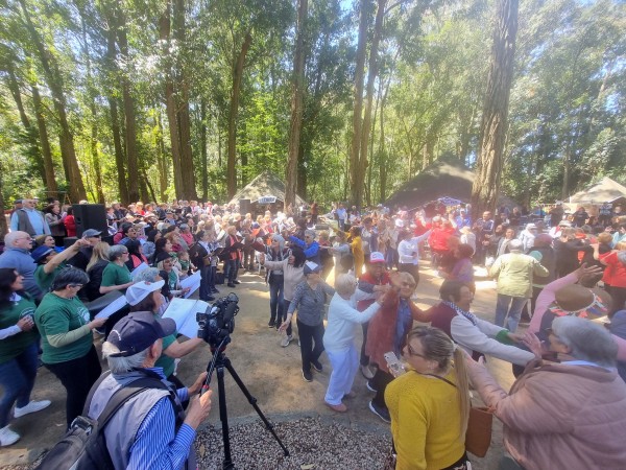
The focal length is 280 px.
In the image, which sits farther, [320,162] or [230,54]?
[320,162]

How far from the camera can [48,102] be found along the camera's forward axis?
57.8ft

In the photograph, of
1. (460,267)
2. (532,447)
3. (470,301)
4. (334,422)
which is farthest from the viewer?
(460,267)

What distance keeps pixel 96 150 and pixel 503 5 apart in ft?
104

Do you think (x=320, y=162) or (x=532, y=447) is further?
(x=320, y=162)

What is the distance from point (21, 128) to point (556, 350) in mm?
31339

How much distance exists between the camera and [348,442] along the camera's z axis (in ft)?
9.90

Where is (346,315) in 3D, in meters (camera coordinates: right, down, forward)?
(0.38, 0.91, 3.18)

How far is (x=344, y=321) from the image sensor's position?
10.8 feet

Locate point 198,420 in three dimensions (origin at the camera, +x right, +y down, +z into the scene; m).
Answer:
(-0.66, 1.06, 1.62)

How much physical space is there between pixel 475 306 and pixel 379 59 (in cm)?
1988

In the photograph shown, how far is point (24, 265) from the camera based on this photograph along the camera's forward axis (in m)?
3.79

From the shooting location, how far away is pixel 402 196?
23.6 metres

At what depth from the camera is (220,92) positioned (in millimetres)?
21922

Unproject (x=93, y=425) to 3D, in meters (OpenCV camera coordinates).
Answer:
(-1.17, 1.01, 1.50)

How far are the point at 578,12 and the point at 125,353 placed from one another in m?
34.8

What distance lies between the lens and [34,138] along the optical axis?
21125 mm

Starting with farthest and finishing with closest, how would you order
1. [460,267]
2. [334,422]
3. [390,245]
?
[390,245], [460,267], [334,422]

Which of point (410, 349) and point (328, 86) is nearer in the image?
point (410, 349)

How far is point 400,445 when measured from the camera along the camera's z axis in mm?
1686

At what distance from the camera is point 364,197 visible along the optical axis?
3572 cm

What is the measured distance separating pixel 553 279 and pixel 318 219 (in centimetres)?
1429

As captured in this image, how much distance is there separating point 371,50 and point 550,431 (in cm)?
1879
